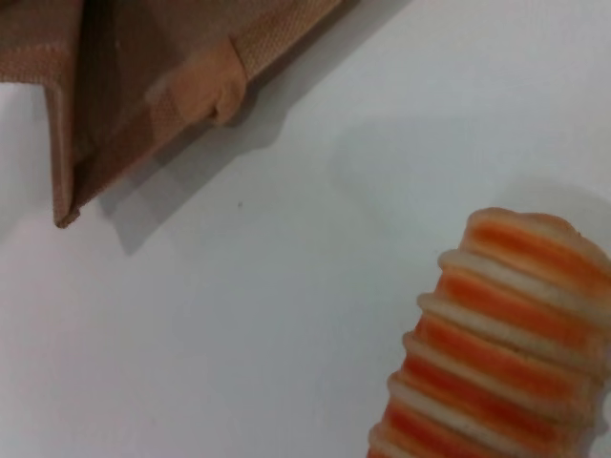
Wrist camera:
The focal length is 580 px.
Question: Work out which of the spot at pixel column 141, row 296 and the spot at pixel column 569, row 55 is closer to the camera.
Answer: spot at pixel column 569, row 55

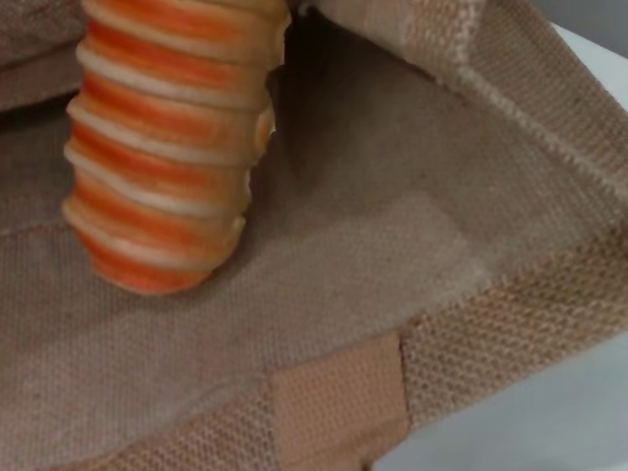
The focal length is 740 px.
Question: Work out which of the spot at pixel column 38, row 40 and the spot at pixel column 4, row 453 is closer to the camera.
Answer: spot at pixel column 4, row 453

